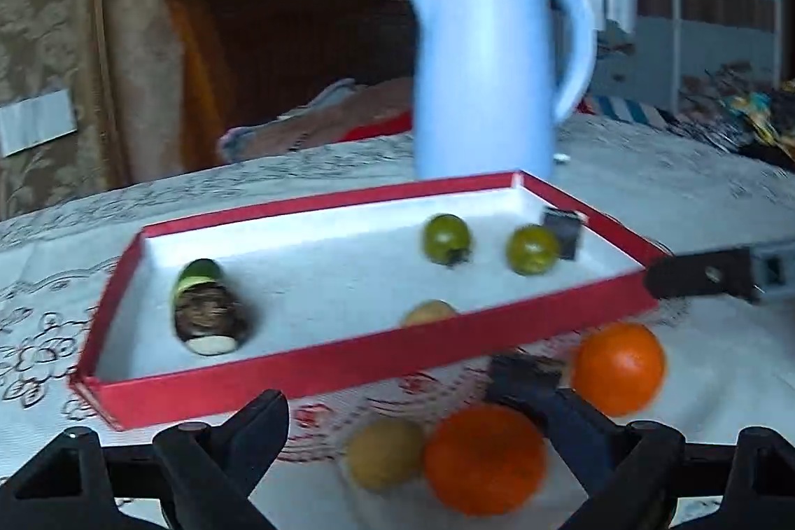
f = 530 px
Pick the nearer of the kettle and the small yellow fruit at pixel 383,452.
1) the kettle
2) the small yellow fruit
2
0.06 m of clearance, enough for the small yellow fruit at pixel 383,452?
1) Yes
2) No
1
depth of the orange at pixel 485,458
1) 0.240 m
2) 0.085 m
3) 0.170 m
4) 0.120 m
3
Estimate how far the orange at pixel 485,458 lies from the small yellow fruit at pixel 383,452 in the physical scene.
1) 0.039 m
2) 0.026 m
1
